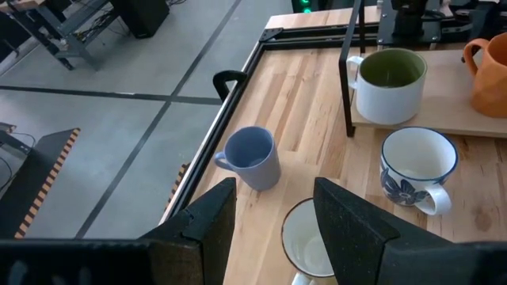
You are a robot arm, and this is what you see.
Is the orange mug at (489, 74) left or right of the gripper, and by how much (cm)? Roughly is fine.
For the orange mug at (489, 74): 31 cm to the right.
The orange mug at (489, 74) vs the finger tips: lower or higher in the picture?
The orange mug at (489, 74) is higher in the picture.
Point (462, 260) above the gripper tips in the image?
No.
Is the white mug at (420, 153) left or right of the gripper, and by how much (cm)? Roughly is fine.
For the white mug at (420, 153): 22 cm to the right.
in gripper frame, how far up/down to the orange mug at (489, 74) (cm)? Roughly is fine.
The up/down move of the end effector in its own frame that lines it up with the orange mug at (489, 74) is 3 cm up.
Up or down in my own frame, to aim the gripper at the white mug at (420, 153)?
For pointing at the white mug at (420, 153), the required vertical shift in gripper coordinates is down.
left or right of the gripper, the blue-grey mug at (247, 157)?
That's left.
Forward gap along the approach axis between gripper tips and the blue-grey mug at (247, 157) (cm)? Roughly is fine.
About 34 cm, forward only.
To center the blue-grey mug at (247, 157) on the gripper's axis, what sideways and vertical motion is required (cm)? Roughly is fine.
The in-plane displacement from the gripper axis to the blue-grey mug at (247, 157) amounts to 3 cm to the left and 13 cm down.
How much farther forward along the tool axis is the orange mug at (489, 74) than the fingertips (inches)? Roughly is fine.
Roughly 11 in ahead of the tips.
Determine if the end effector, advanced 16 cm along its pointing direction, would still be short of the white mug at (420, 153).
yes
